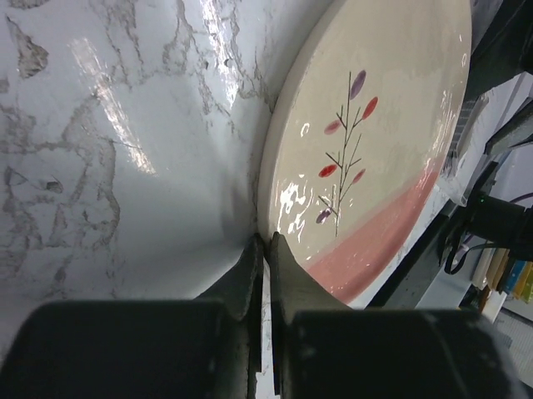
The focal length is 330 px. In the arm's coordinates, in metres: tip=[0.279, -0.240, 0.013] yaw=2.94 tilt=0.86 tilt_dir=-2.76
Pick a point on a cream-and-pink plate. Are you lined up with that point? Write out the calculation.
Cream-and-pink plate: at (367, 111)
Spot straight below the gripper: (257, 236)
Offset right in the image ≈ 0.071 m
Offset up in the image ≈ 0.049 m
Image right, in the arm's axes = (cos(yaw), sin(yaw)) = (cos(2.94), sin(2.94)) = (-0.980, 0.200)
Image up, in the arm's axes = (-sin(yaw), cos(yaw)) = (-0.200, -0.980)
Move = offset right × image right + offset up × image up = 0.071 × (-0.980, 0.200) + 0.049 × (-0.200, -0.980) = (-0.079, -0.034) m
New position = tip + move = (0.279, -0.240) + (-0.079, -0.034) = (0.200, -0.274) m
Distance to move = √((-0.079)² + (-0.034)²) = 0.086 m
Lined up (within 0.02 m)? 0.086 ≥ 0.02, so no
